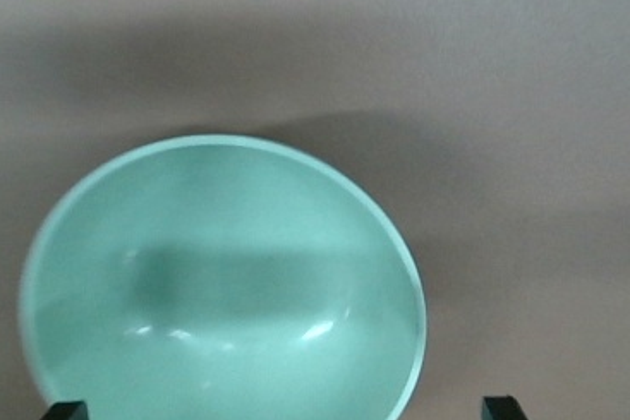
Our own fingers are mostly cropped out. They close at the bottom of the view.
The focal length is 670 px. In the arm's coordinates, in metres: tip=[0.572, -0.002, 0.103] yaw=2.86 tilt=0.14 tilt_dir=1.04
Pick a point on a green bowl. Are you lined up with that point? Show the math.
Green bowl: pixel (222, 292)
Spot straight below the gripper: (311, 247)
Offset right in the image ≈ -0.038 m
Offset up in the image ≈ -0.021 m
Image right, in the arm's axes = (cos(yaw), sin(yaw)) = (cos(2.86), sin(2.86)) = (-0.961, 0.278)
Image up, in the arm's axes = (-sin(yaw), cos(yaw)) = (-0.278, -0.961)
Move = offset right × image right + offset up × image up = -0.038 × (-0.961, 0.278) + (-0.021) × (-0.278, -0.961) = (0.042, 0.010) m
New position = tip + move = (0.572, -0.002) + (0.042, 0.010) = (0.614, 0.008) m
Length of the move = √(0.042² + 0.010²) = 0.043 m
Lined up (within 0.02 m)? 0.043 ≥ 0.02, so no
